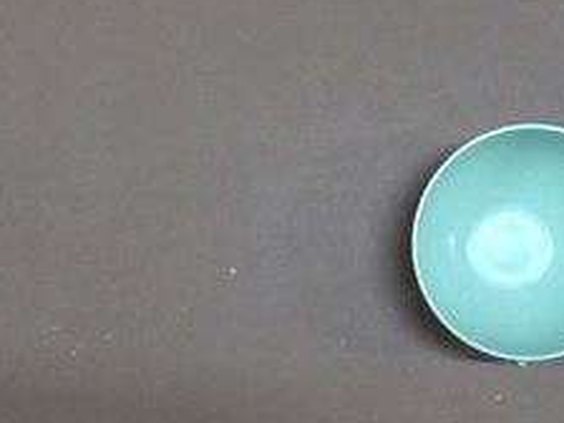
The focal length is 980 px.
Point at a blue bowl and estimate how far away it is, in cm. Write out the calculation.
Position in the image: (527, 222)
Edges: (531, 124), (531, 358)
Apparent span = 358 - 124 = 234 px
True span: about 13.4 cm
Distance from the camera = focal length * true span / apparent span = 980 * 13.4 / 234 = 56.1 cm
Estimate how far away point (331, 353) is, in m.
0.61
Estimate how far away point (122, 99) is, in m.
0.60
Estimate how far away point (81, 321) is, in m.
0.61
